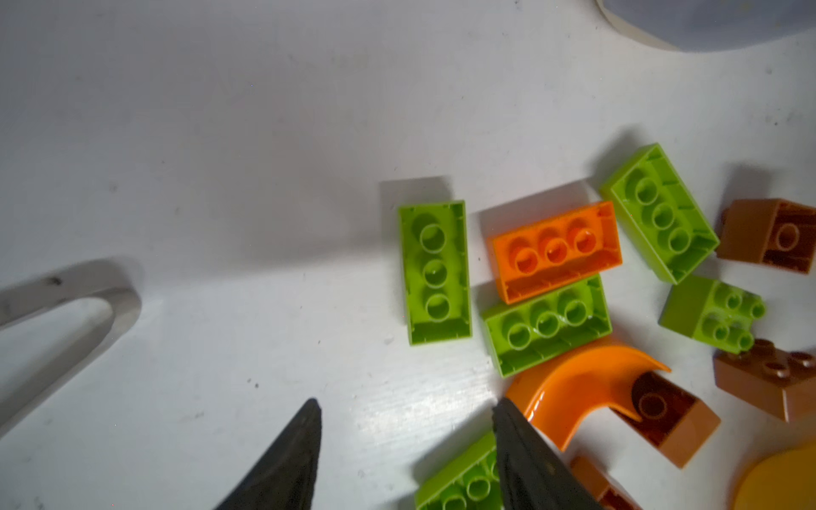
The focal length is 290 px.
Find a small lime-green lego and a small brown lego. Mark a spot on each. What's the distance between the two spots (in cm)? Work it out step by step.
Small lime-green lego: pixel (661, 218), depth ~ 15.1 cm
Small brown lego: pixel (678, 423), depth ~ 14.0 cm
Gap across the image ~ 9.5 cm
Depth gap = 15.1 - 14.0 = 1.1 cm
Distance = sqrt(gap across the image**2 + depth gap**2) = sqrt(9.5**2 + 1.1**2) = 9.6 cm
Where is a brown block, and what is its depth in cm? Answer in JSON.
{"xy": [607, 494], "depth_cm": 15.4}
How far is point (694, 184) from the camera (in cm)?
16.0
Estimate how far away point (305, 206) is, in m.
0.140
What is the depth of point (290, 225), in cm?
14.1
